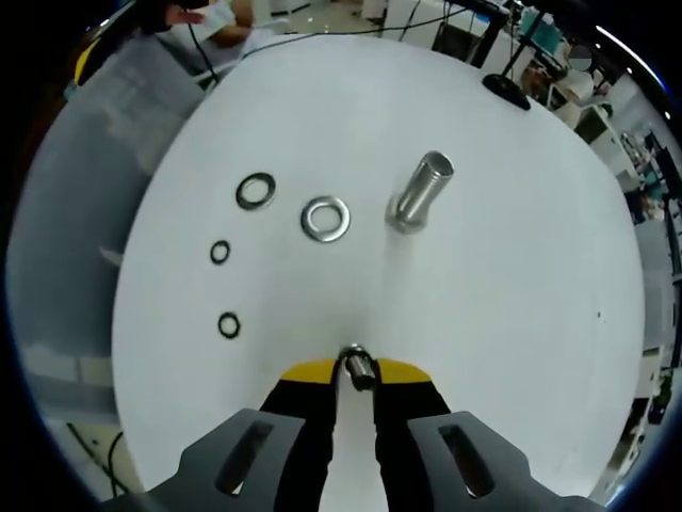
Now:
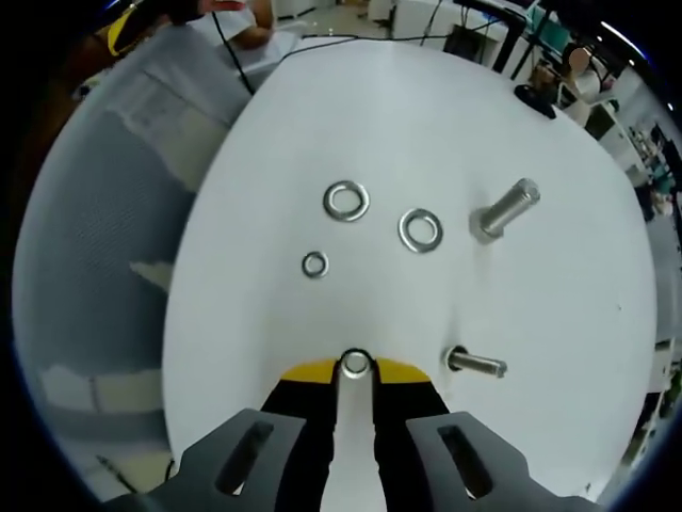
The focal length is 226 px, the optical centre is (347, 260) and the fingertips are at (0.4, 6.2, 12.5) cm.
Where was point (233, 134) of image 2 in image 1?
[183, 134]
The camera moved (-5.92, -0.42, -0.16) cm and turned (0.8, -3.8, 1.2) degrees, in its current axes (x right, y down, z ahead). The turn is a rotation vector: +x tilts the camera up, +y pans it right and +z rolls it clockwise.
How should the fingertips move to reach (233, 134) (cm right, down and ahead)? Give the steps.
Same point in image 1: (183, 134)
Lens distortion: too large to triangulate
Estimated depth ~ 19.6 cm
Right of the camera ~ -12.4 cm
Down from the camera ~ -13.7 cm
Offset = (right, down, depth) - fingertips = (-12.4, -13.7, 19.6) - (0.4, 6.2, 12.5) = (-12.8, -19.9, 7.1) cm
If I closed now, would that point be between the fingertips? no
